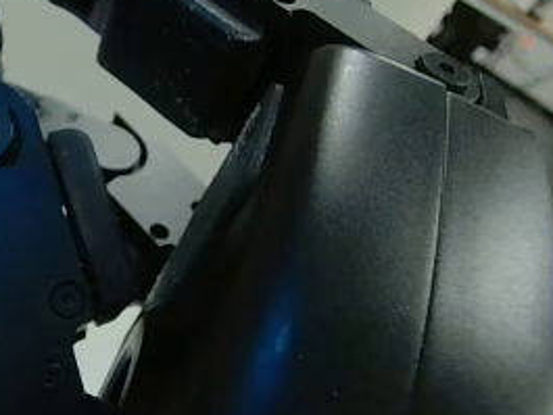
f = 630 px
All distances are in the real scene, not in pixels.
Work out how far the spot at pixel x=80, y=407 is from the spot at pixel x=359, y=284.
3.3 centimetres.
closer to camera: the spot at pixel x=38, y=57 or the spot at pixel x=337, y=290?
The spot at pixel x=337, y=290.
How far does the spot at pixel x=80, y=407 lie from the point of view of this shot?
6.7 centimetres.
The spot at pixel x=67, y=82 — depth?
25.3 centimetres.
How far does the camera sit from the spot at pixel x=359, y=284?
6.0 centimetres.
